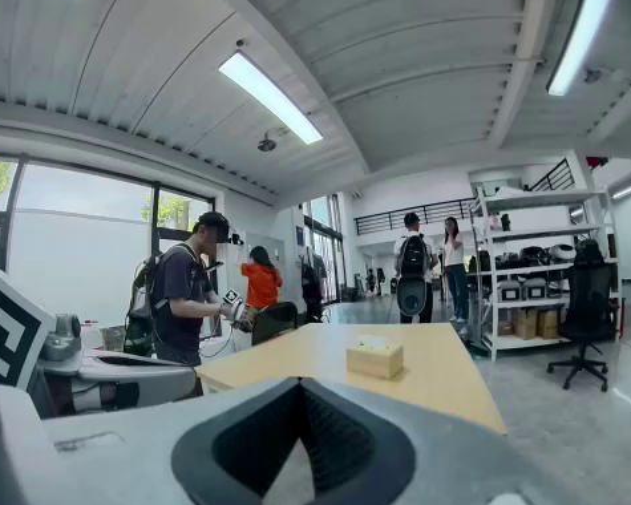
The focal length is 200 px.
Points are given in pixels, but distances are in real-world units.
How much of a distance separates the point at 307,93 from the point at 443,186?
4.429 metres

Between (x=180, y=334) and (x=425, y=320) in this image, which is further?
(x=425, y=320)

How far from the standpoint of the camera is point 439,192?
467.9cm

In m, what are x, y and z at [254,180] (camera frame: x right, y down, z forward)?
(-0.947, -1.159, 3.047)

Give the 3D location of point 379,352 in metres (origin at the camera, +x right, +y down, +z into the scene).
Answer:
(0.194, 0.293, 0.541)

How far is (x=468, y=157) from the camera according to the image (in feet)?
7.802

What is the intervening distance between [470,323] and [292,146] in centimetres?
324.0

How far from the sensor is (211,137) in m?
1.998

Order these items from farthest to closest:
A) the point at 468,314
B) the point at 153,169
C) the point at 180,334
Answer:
the point at 468,314 → the point at 153,169 → the point at 180,334

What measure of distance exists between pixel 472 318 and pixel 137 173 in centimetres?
451.6

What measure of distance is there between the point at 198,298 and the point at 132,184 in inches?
80.14

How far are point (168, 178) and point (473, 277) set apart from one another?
4.225 meters

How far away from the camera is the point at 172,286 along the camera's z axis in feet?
2.698

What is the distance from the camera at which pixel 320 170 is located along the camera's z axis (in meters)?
3.053

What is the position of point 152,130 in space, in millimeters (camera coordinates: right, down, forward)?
(-1692, -1358, 1627)

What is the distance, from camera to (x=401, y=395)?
0.424 metres

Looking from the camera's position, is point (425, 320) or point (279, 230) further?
point (279, 230)

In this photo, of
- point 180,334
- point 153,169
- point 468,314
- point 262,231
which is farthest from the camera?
point 262,231

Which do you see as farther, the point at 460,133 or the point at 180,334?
the point at 460,133

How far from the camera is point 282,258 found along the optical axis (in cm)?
301.5

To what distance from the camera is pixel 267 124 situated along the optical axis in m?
1.986

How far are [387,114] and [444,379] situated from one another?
2.450 m

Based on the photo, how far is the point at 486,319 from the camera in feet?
6.708
